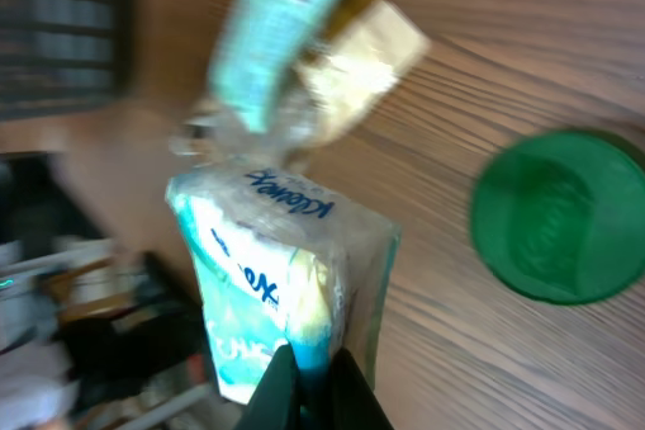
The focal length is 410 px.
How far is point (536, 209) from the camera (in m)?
0.15
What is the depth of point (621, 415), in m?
0.22
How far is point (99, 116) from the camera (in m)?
0.65
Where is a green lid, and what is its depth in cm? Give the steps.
Location: (572, 217)
Opposite edges: (570, 130), (570, 303)
Size in pixels = 303 - 130 = 173 px
Physical size ≈ 6.2 cm
Depth = focal length * physical size / size in pixels = 410 * 6.2 / 173 = 14.7 cm
